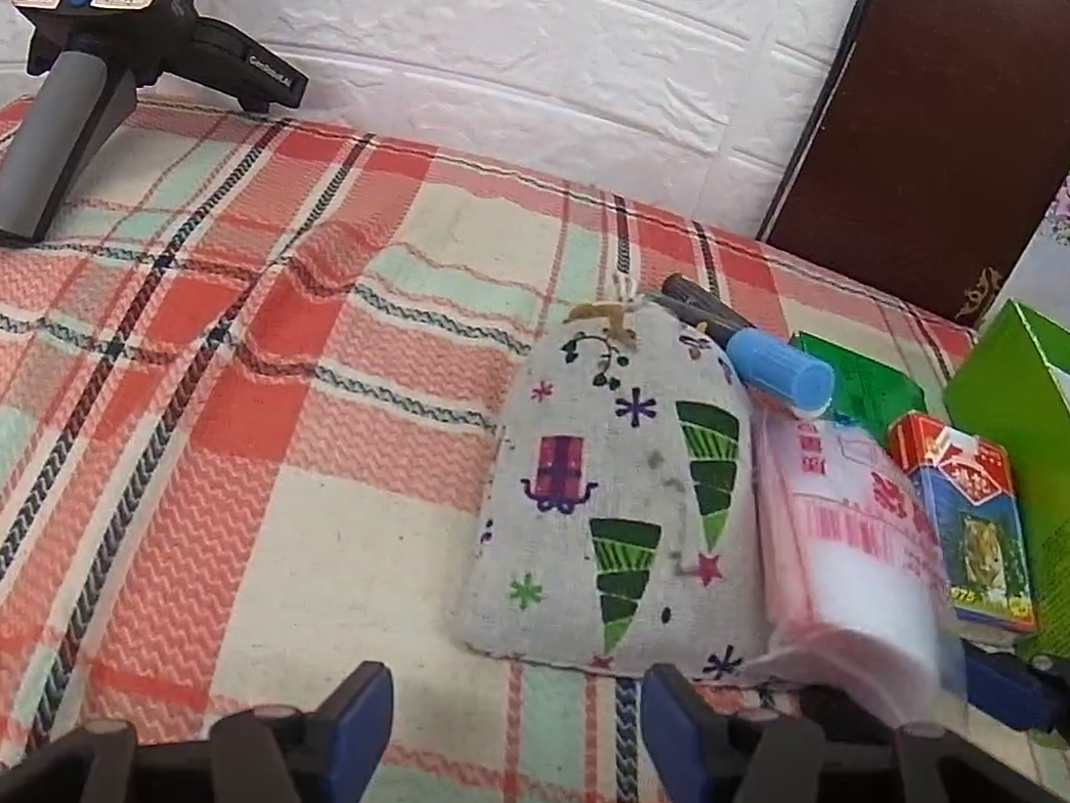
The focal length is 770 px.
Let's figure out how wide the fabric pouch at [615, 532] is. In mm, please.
From the image, the width of the fabric pouch at [615, 532] is estimated at 75 mm.

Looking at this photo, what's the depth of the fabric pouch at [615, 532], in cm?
From where the picture was taken, the fabric pouch at [615, 532] is about 20.1 cm away.

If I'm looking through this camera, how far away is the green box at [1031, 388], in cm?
In this image, the depth of the green box at [1031, 388] is roughly 27.9 cm.

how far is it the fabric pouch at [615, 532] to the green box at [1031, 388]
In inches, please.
The fabric pouch at [615, 532] and the green box at [1031, 388] sit about 8.8 in from each other.

